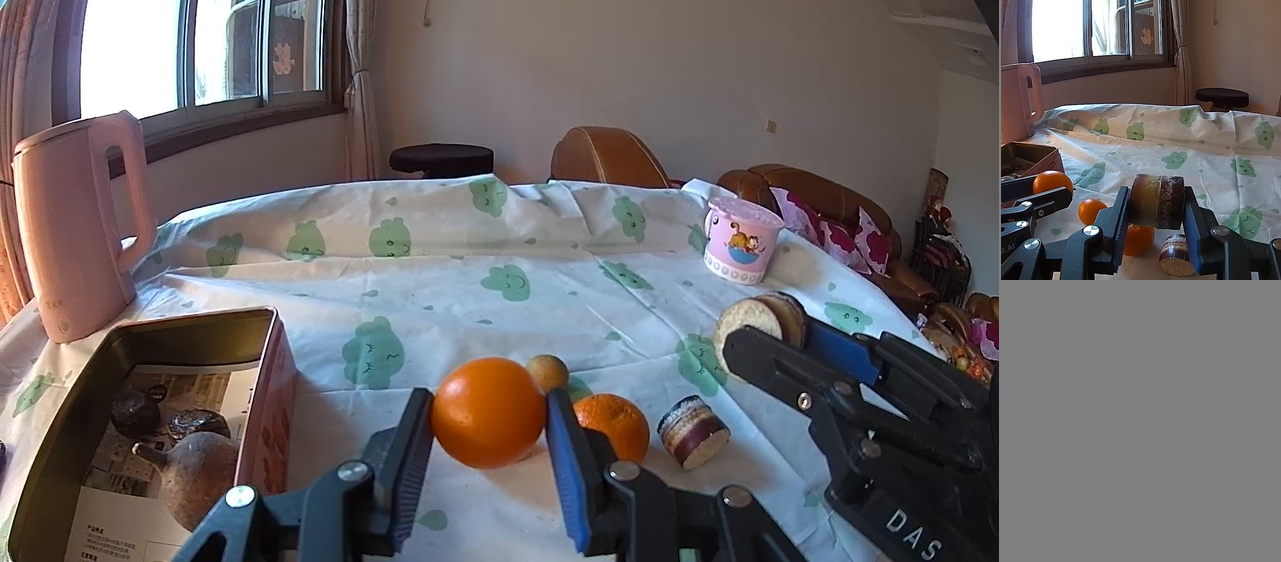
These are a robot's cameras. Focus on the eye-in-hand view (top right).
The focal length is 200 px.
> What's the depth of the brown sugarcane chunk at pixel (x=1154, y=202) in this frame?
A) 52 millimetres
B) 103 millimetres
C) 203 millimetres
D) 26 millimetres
B
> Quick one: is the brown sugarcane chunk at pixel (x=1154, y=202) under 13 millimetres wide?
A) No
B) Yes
A
